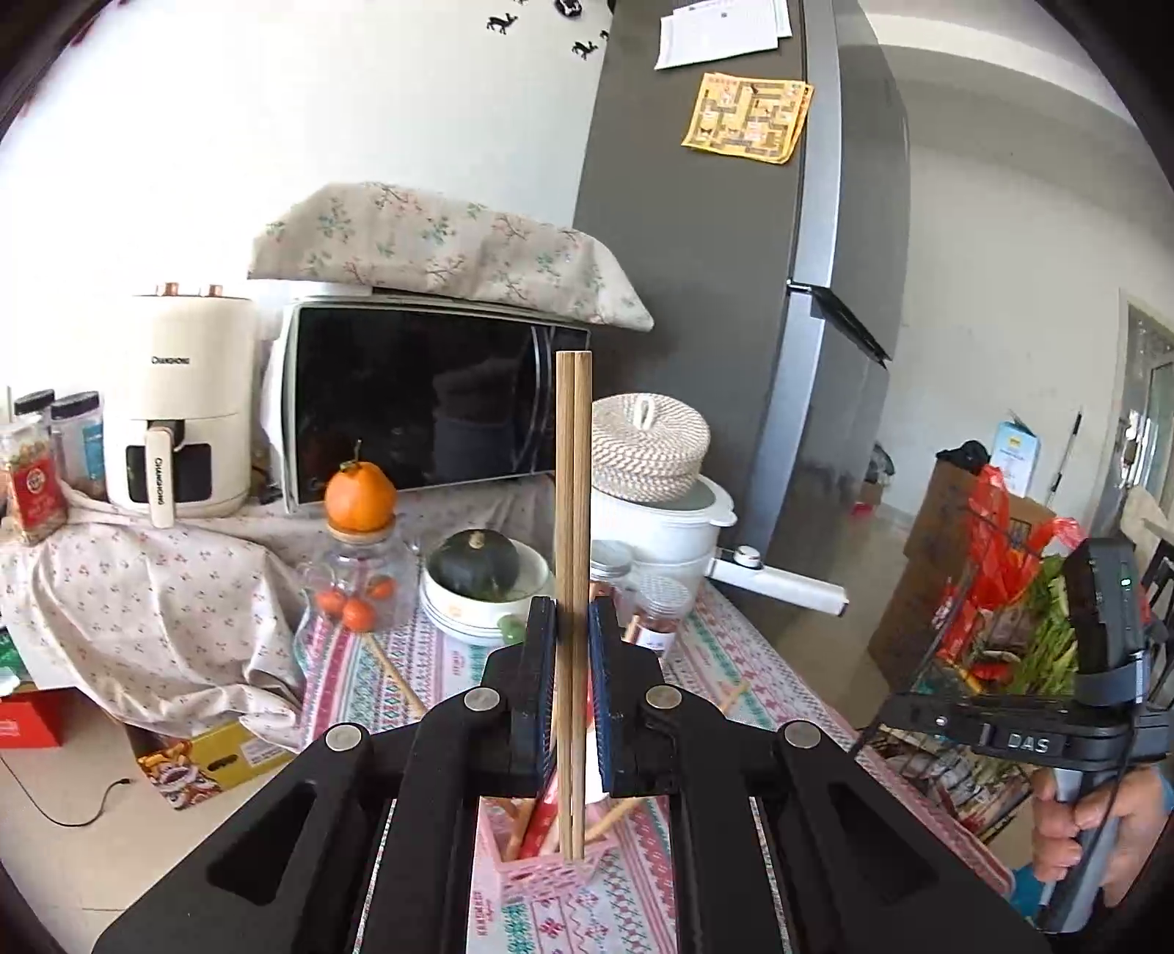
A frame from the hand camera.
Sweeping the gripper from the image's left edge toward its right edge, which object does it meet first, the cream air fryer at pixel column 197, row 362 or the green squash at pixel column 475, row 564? the cream air fryer
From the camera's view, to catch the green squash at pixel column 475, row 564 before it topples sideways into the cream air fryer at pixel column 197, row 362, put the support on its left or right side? left
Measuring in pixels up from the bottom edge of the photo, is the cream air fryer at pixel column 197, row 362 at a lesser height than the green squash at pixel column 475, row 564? no
